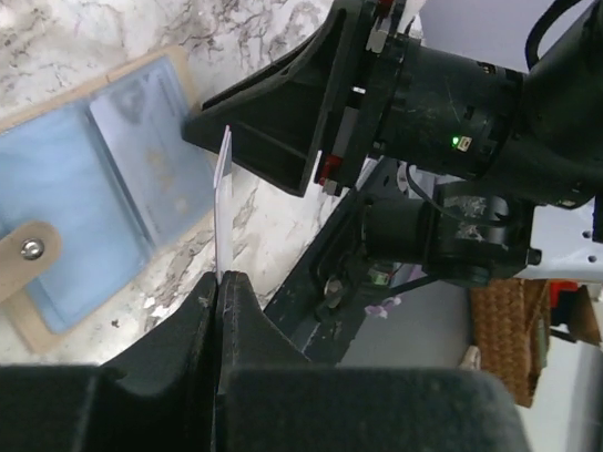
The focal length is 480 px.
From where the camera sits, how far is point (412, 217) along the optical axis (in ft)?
1.458

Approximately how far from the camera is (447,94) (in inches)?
8.86

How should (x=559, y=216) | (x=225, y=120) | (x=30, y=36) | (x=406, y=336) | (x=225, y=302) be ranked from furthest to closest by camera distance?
(x=406, y=336) > (x=559, y=216) > (x=225, y=120) > (x=30, y=36) > (x=225, y=302)

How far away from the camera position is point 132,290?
0.264 metres

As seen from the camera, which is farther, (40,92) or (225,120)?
(225,120)

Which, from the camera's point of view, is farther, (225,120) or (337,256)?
(337,256)

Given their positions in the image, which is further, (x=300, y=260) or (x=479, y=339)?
(x=479, y=339)

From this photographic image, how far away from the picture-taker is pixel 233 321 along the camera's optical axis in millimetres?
99

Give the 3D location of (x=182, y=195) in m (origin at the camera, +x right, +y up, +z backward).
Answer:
(-0.074, 0.019, -0.290)

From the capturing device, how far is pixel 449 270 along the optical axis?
41.0 cm

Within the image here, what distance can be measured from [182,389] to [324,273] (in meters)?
0.370

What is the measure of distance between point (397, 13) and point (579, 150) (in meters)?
0.092

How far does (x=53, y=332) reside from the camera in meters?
0.224

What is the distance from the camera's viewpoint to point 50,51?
0.214 meters

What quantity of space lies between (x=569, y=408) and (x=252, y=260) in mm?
2463

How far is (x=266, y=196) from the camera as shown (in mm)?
363

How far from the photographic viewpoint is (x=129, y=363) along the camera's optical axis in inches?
2.96

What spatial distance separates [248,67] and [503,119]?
0.591ft

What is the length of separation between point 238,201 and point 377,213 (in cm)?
16.8

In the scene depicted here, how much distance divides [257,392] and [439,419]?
0.012 m

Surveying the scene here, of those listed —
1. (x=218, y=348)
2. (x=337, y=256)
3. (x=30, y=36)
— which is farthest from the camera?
(x=337, y=256)

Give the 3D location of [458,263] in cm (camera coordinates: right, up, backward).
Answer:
(12.5, -3.0, -40.3)

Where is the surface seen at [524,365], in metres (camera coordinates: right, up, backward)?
(0.364, -0.229, -0.835)
